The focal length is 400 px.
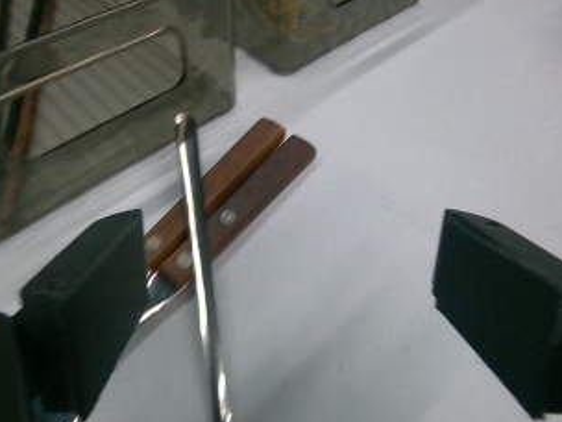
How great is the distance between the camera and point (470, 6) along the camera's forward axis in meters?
0.31

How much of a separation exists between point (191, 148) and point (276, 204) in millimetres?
47

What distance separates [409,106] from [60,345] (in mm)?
225

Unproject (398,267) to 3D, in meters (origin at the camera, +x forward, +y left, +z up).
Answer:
(0.176, -0.050, -0.024)

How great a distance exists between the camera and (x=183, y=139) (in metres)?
0.18

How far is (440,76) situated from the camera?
25.9cm

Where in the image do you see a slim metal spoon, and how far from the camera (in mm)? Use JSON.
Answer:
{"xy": [198, 263], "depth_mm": 159}

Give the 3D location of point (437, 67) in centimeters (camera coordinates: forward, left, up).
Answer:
(26.4, -10.0, 9.3)

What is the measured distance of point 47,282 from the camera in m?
0.06

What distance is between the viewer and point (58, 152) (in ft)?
0.53

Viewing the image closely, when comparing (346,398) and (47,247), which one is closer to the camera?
(346,398)

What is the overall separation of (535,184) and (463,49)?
0.12 m

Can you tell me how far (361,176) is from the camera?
205 millimetres

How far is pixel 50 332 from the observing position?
6.1cm

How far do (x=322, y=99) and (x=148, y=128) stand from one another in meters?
0.10

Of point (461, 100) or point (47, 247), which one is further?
point (461, 100)

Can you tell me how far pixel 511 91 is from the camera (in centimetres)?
25.3

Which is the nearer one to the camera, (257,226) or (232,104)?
(257,226)
